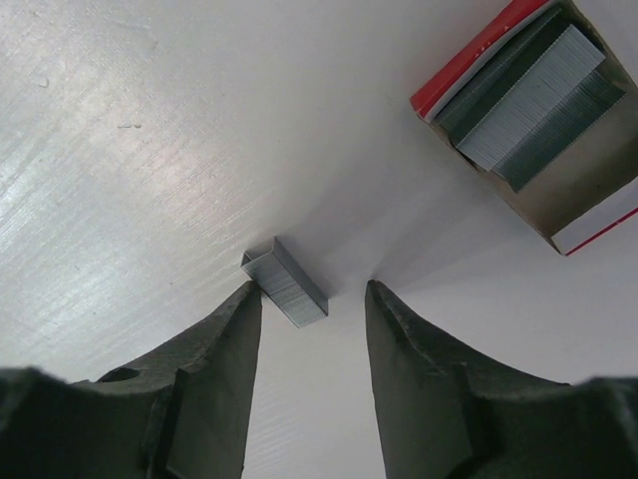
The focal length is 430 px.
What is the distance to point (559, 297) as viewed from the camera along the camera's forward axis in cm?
15.2

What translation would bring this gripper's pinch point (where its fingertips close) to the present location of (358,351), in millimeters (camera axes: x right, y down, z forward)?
(18, 27, 21)

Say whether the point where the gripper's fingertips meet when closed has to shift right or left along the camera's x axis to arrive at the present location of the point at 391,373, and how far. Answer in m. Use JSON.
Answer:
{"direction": "right", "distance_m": 0.019}

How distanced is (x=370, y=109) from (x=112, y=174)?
7.7 cm

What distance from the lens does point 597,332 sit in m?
0.163

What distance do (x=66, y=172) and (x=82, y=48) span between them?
0.122 feet

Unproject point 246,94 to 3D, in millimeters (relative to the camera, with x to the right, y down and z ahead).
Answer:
(-19, -38, 111)

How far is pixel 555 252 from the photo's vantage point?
0.140 metres

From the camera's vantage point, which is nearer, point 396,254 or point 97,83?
point 97,83

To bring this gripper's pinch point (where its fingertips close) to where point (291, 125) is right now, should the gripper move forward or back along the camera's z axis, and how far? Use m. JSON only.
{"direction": "back", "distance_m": 0.034}

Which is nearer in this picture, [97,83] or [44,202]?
[97,83]

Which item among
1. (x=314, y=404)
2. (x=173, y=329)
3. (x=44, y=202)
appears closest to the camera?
(x=44, y=202)

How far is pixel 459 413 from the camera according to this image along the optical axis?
5.3 centimetres

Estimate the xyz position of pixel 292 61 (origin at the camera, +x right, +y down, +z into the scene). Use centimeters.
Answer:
(-0.7, -4.4, 10.6)

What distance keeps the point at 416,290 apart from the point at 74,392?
126 millimetres

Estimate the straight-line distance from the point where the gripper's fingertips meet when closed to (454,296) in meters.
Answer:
0.051

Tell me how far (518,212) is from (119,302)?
0.137m

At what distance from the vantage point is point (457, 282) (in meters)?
0.148

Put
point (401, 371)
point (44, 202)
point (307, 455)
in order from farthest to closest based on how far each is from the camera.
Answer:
point (307, 455) > point (44, 202) > point (401, 371)

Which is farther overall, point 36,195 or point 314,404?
point 314,404

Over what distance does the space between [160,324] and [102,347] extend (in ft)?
0.098

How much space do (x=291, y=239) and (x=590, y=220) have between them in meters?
0.088

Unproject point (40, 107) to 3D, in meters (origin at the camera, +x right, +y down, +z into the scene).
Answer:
(-0.074, -0.035, 0.113)

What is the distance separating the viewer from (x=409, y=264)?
5.67 inches

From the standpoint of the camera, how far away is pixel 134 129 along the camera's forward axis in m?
0.117

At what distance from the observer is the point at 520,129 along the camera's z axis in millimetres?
106

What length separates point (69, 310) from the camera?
15.8 cm
